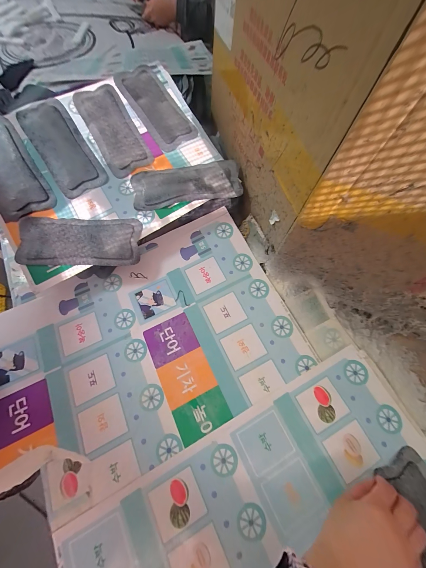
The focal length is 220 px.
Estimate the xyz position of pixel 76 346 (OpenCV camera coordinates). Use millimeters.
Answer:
(-249, 113, 400)

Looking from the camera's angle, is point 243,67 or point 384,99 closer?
point 384,99

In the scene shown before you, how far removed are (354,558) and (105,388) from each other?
0.382 meters

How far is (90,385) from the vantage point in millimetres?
373

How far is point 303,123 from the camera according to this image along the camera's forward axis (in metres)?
0.263

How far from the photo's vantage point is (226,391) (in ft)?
1.199

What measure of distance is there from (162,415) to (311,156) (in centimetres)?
43.4

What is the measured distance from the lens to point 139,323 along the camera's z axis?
1.360 ft

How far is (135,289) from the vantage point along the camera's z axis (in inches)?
17.36

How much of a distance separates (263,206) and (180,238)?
0.187 meters

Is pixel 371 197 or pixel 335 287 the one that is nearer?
pixel 371 197

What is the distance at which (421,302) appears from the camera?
1.100ft

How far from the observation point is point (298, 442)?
0.338 metres

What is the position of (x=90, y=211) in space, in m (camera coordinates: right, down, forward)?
(-0.248, -0.148, 0.440)

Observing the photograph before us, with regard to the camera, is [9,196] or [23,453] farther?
[9,196]

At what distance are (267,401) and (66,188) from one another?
56.7 cm

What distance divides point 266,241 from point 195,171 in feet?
0.716

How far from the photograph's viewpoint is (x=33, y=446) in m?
0.338

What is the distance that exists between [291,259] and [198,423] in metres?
0.316

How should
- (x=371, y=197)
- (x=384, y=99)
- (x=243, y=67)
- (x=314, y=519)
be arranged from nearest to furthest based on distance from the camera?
(x=384, y=99), (x=371, y=197), (x=314, y=519), (x=243, y=67)

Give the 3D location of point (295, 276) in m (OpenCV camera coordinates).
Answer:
(0.161, -0.014, 0.416)

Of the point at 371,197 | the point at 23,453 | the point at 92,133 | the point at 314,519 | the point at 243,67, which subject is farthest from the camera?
the point at 92,133

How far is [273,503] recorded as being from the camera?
0.310 meters
